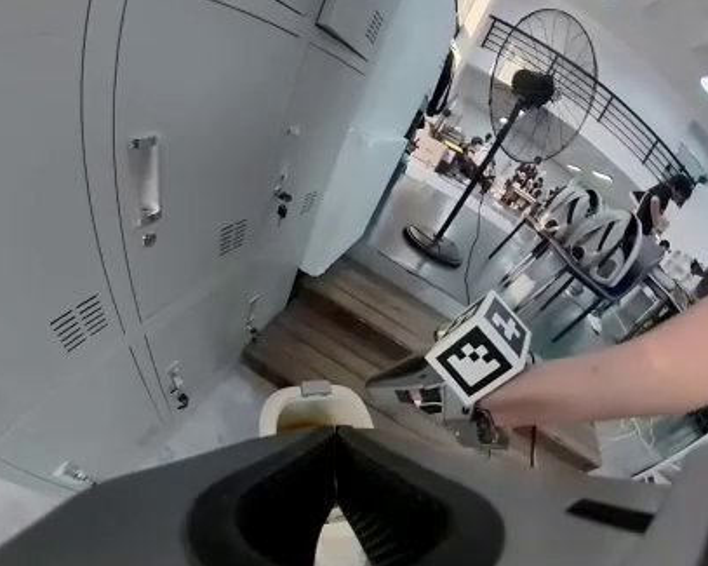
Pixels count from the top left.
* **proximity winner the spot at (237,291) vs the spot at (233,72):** the spot at (233,72)
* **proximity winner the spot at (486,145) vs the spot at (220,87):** the spot at (220,87)
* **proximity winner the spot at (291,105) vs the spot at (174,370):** the spot at (291,105)
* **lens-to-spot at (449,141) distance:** 4.39 metres
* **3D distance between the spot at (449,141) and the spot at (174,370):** 5.24 metres
